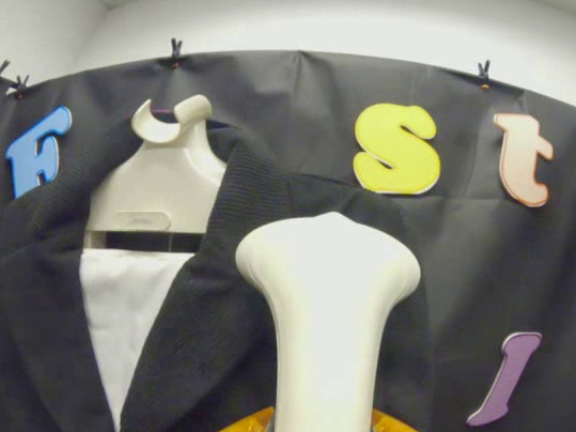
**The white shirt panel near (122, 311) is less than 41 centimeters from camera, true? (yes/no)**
yes

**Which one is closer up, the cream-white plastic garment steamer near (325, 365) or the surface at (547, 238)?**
the cream-white plastic garment steamer near (325, 365)

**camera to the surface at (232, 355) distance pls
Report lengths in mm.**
181 millimeters

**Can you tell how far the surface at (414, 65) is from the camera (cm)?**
76.7 centimeters

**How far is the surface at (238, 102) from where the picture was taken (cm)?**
72.7 centimeters

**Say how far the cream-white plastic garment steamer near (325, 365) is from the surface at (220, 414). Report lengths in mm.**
117 millimeters

